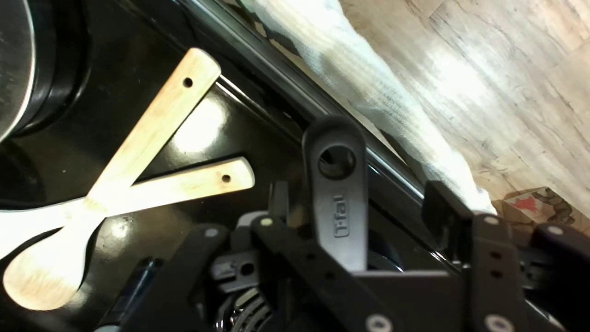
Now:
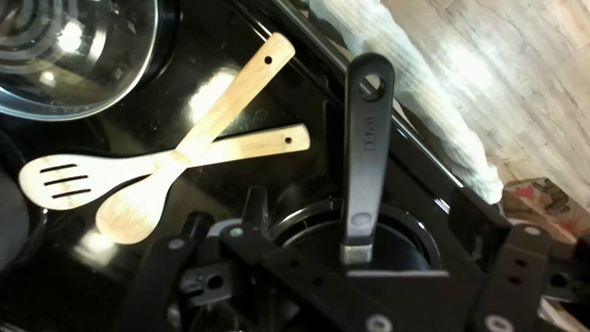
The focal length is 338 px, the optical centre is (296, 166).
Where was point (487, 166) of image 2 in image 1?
[474, 188]
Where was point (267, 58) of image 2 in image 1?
[186, 80]
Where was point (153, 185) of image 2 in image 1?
[67, 240]
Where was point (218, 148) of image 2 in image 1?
[140, 192]
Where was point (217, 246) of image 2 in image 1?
on the gripper
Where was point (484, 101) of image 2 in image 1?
[476, 110]
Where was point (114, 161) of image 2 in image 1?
[15, 214]
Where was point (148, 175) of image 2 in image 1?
[60, 228]
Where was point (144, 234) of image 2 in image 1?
[64, 297]
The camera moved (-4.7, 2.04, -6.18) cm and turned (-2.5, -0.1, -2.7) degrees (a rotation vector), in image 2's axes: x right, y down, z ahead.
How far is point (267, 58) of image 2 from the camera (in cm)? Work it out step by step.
In image 1: (186, 80)
Lens distortion: small
With the camera's turn undone = (186, 80) rotated by (2.5, 0.1, 2.7) degrees = (190, 59)
Disparity in x = 190 - 267 = -77 px
Pixels from centre = 190 - 296 = -106 px
Depth = (focal length · move right - pixels from centre · move ahead) / disparity = (338 · (-4.7) - (-106) · (-6.18)) / (-77) = (-1588.6 - 655.08) / (-77) = -2243.68 / (-77) = 29.1 cm
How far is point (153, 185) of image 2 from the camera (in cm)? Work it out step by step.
In image 1: (67, 240)
Lens distortion: small
With the camera's turn undone = (67, 240) rotated by (2.5, 0.1, 2.7) degrees = (67, 214)
Disparity in x = 67 - 153 = -86 px
Pixels from centre = 67 - 296 = -229 px
Depth = (focal length · move right - pixels from centre · move ahead) / disparity = (338 · (-4.7) - (-229) · (-6.18)) / (-86) = (-1588.6 - 1415.22) / (-86) = -3003.82 / (-86) = 34.9 cm
